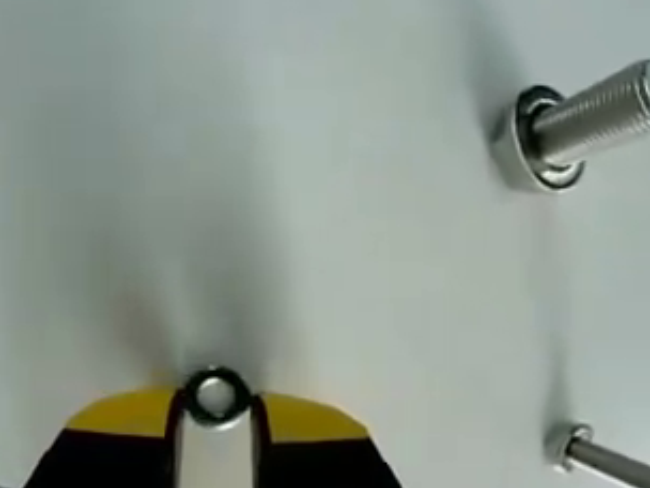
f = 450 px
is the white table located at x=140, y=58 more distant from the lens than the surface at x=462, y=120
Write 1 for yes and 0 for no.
0
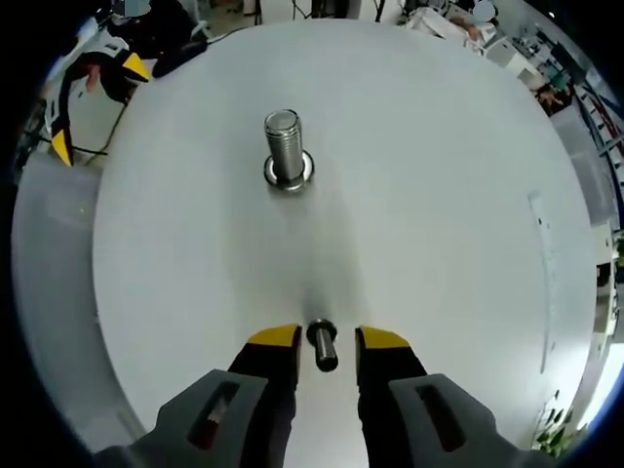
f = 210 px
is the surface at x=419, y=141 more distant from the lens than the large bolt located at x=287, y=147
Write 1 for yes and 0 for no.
1
